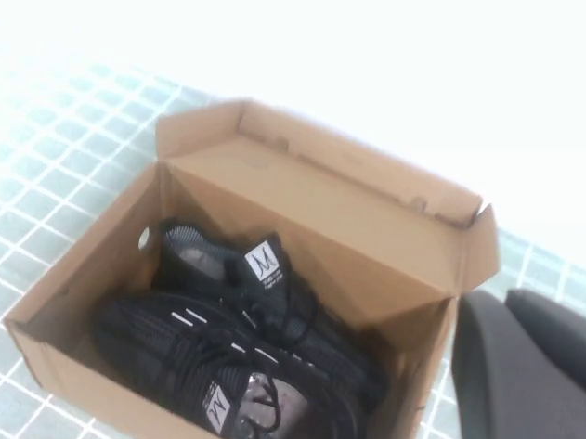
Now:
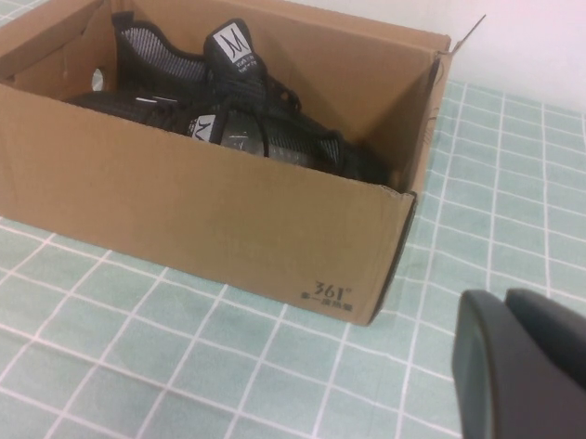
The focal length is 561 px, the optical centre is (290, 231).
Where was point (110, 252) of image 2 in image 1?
out of view
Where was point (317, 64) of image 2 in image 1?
[338, 271]
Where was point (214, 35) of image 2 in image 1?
[246, 255]
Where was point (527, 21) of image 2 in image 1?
[562, 193]
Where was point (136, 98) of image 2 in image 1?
[171, 313]
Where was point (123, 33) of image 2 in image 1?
[167, 234]
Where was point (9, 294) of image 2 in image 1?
out of view
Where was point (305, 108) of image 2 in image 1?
[325, 295]
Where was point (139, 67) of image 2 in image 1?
[179, 262]
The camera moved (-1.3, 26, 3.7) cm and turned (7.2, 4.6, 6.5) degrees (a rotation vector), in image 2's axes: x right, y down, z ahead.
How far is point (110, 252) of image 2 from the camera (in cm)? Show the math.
In image 1: out of view, so can't triangulate
Estimated depth: about 44.5 cm
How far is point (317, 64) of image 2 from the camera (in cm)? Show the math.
In image 1: (338, 271)
Lens distortion: small
With the camera's turn undone = (338, 271) rotated by (-7.2, -4.6, -6.5) degrees = (302, 339)
Disparity in y = 339 - 64 = 275 px
Pixels from centre = 339 - 231 = 108 px
Depth = (focal length * move down - pixels from centre * move ahead) / disparity = (561 * 26 - 108 * 3.7) / 275 = (14586 - 399.6) / 275 = 14186.4 / 275 = 51.6 cm
